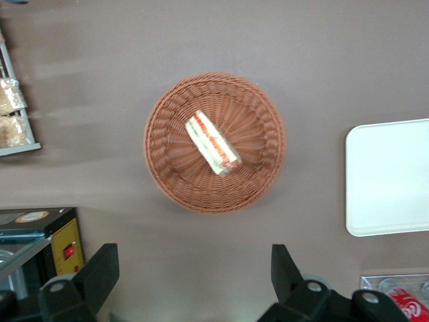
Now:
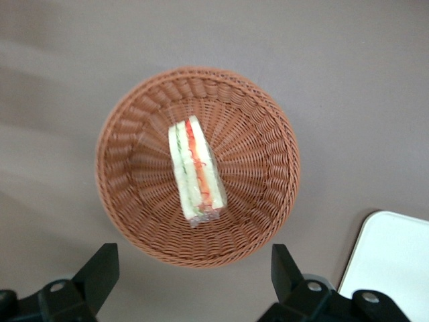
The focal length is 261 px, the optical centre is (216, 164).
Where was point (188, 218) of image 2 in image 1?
[217, 174]
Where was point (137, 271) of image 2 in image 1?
[199, 230]
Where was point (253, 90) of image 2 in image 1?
[230, 78]
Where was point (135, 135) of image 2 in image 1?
[164, 138]
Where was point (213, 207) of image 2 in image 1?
[231, 161]
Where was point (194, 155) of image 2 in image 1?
[207, 135]
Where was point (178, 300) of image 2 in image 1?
[234, 241]
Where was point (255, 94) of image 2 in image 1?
[232, 80]
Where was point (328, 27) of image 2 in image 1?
[267, 12]
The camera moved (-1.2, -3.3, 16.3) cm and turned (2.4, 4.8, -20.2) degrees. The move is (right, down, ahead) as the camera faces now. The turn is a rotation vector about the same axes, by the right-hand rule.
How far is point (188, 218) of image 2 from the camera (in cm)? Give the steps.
Same point in image 1: (217, 174)
Lens distortion: small
Without the rotation = (217, 174) rotated by (-2.4, -4.8, 20.2) degrees = (190, 181)
Parallax in y = 181 - 218 = -37 px
Pixels from centre = 181 - 164 = 17 px
Depth = (focal length · move down - pixels from centre · move ahead) / parallax = (261 · (-3.3) - 17 · 16.3) / (-37) = (-861.3 - 277.1) / (-37) = -1138.4 / (-37) = 30.8 cm
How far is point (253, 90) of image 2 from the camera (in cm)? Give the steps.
Same point in image 1: (230, 78)
Lens distortion: small
Without the rotation = (230, 78) rotated by (-2.4, -4.8, 20.2) degrees = (235, 96)
Parallax in x = 235 - 253 = -18 px
Pixels from centre = 235 - 216 = 19 px
Depth = (focal length · move right - pixels from centre · move ahead) / parallax = (261 · (-1.2) - 19 · 16.3) / (-18) = (-313.2 - 309.7) / (-18) = -622.9 / (-18) = 34.6 cm
